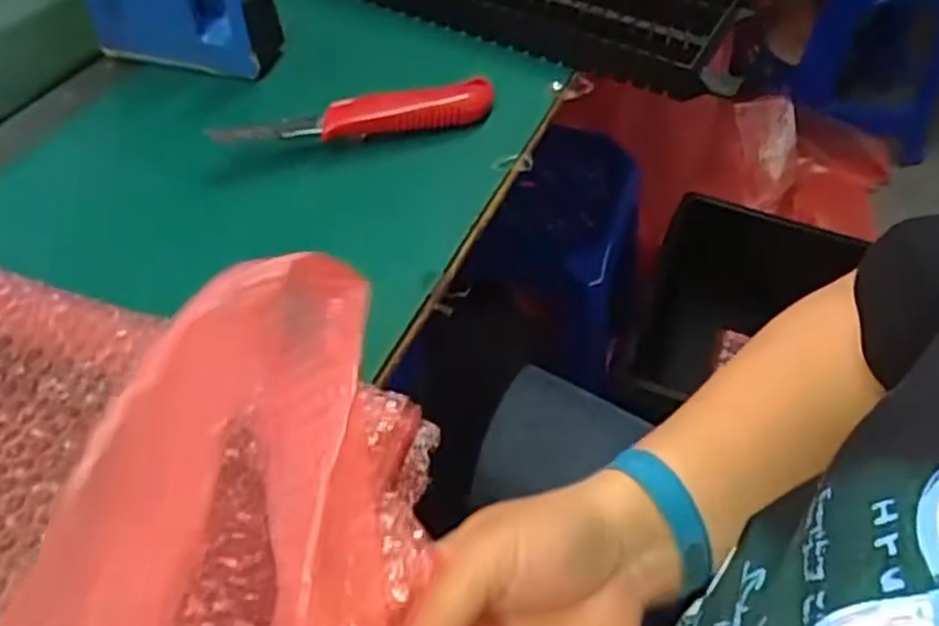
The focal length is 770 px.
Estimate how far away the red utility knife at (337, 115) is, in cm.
53.6
